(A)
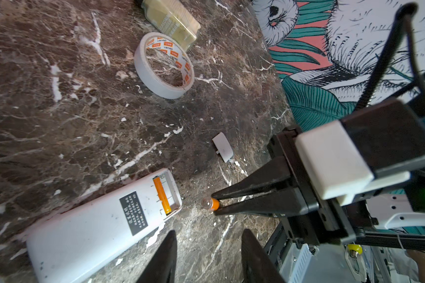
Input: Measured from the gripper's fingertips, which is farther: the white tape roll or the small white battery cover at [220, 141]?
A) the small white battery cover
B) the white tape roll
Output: B
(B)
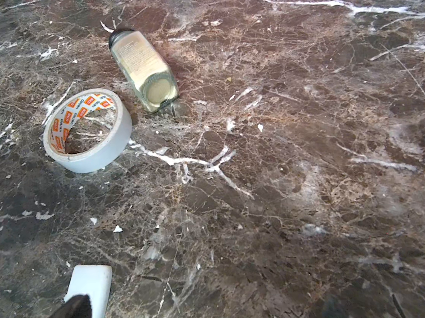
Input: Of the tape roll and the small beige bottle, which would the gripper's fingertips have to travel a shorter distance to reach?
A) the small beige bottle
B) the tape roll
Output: A
